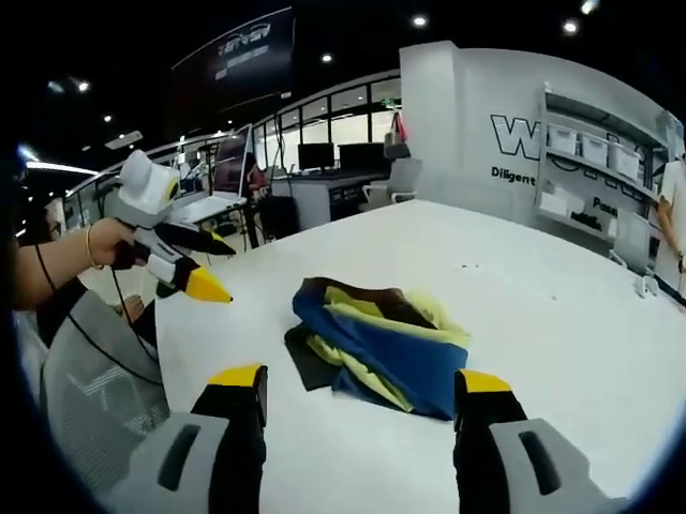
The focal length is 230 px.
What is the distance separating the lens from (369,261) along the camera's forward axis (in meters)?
0.506

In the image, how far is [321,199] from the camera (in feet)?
7.217

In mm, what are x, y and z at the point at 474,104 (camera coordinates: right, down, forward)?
(1353, -1878, 1810)

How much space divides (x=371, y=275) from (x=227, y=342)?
29.5 centimetres

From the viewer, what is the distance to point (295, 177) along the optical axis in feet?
8.380

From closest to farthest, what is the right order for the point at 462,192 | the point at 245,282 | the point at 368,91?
1. the point at 245,282
2. the point at 462,192
3. the point at 368,91

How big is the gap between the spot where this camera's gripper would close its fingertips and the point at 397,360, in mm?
110

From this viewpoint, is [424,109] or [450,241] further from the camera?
[424,109]

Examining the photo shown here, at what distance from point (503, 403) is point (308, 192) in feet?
8.030

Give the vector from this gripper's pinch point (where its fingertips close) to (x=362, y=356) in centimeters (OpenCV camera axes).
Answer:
(-0.4, 4.3, 11.3)

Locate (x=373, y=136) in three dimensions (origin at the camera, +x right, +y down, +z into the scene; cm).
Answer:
(29.5, -222.2, 333.7)

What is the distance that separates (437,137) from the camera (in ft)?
6.937

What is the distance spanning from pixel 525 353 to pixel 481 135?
262.9 cm

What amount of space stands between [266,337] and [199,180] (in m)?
4.491

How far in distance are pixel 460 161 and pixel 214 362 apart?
270.4 centimetres

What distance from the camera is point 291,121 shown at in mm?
4405

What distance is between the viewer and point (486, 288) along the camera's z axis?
0.391 meters

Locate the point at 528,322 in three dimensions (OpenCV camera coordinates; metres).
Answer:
(0.294, 0.093, 0.294)

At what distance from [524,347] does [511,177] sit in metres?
2.492

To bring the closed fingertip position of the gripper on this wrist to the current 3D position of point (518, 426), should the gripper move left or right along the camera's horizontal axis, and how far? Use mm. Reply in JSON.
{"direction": "right", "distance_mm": 45}

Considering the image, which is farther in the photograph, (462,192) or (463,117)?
(463,117)

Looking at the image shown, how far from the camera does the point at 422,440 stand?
0.168 m

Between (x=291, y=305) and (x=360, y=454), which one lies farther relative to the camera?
(x=291, y=305)

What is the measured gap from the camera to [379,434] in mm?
179

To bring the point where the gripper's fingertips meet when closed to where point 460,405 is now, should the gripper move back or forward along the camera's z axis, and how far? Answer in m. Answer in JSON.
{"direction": "back", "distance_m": 0.054}

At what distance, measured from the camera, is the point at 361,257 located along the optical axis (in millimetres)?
528

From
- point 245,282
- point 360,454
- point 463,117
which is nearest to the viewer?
point 360,454
